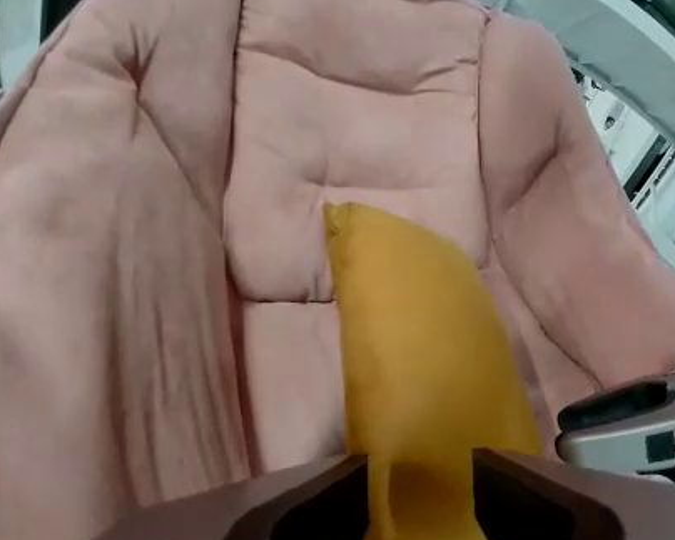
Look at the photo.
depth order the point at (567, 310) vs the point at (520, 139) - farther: the point at (520, 139)
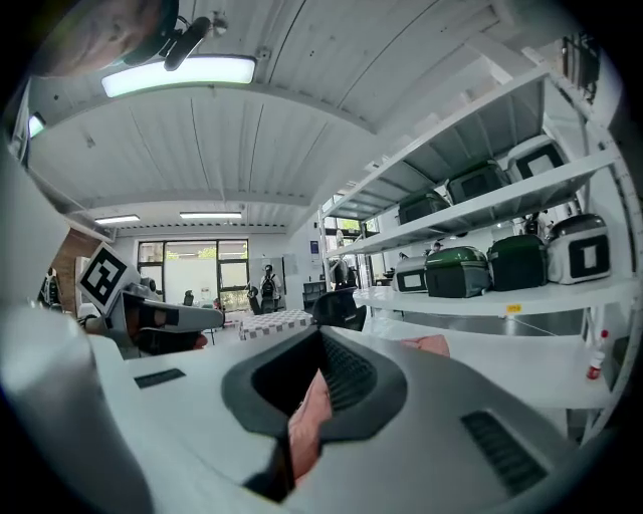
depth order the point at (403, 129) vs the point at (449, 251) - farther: the point at (403, 129)
